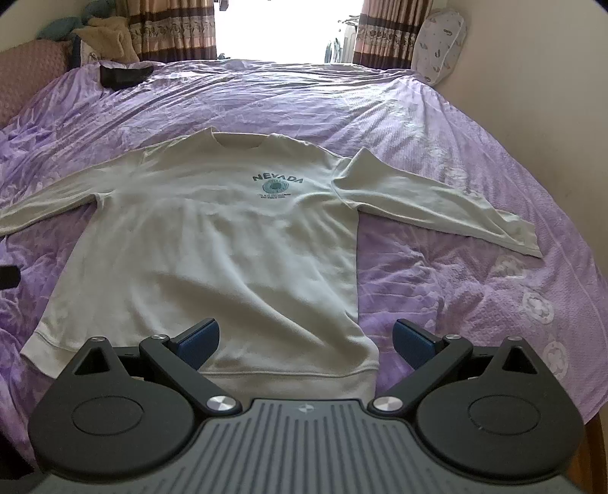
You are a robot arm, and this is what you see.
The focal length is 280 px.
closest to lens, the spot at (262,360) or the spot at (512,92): the spot at (262,360)
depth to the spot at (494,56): 1.069 m
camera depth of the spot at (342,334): 0.295 m
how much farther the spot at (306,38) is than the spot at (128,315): 1.812 m
